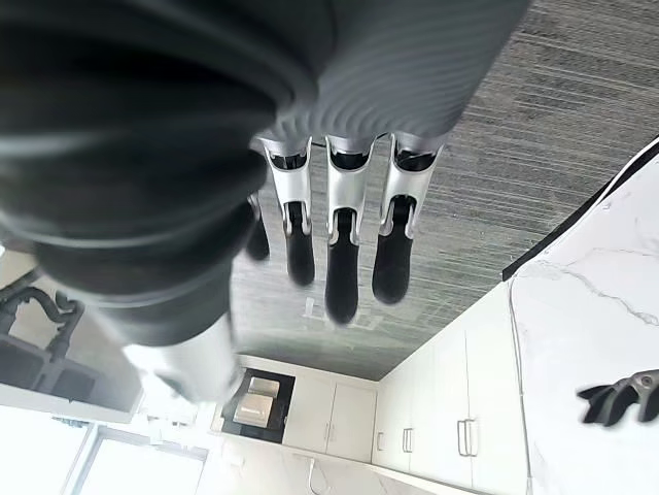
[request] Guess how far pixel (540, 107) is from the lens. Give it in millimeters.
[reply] about 692 millimeters
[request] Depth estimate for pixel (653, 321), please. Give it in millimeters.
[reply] about 601 millimeters
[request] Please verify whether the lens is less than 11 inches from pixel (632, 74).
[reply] no
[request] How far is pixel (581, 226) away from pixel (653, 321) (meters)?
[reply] about 0.331 meters
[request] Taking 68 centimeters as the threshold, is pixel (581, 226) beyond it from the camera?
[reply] yes
